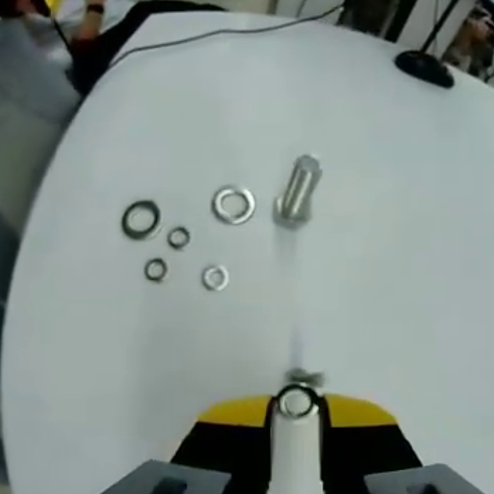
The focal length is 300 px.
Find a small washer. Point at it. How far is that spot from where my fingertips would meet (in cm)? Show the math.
Where the fingertips would meet: at (296, 401), depth: about 12.5 cm
Small washer: at (225, 193), depth: about 24.3 cm
Forward = object depth - fingertip depth = 24.3 - 12.5 = 11.8 cm
Right of the fingertips: about -5.6 cm
Down from the fingertips: about -12.1 cm
Straight-line distance = sqrt(forward^2 + right^2 + down^2) = sqrt(11.8^2 + (-5.6)^2 + (-12.1)^2) = 17.8 cm
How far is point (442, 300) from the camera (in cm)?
24.8
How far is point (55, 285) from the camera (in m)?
0.191
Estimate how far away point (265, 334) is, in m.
0.211
